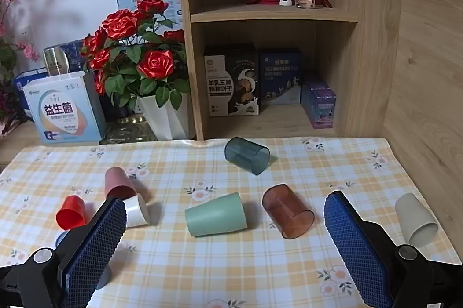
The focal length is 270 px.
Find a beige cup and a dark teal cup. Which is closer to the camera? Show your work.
Beige cup: pixel (415, 219), depth ≈ 39.3 cm
Dark teal cup: pixel (247, 155), depth ≈ 63.6 cm
Depths: 39.3 < 63.6
Answer: beige cup
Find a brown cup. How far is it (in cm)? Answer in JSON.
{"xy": [288, 211], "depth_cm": 45.8}
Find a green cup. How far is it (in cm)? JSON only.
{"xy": [216, 214], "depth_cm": 47.4}
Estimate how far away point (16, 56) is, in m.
1.002
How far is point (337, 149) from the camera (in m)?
0.705
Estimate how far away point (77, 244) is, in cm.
7.9
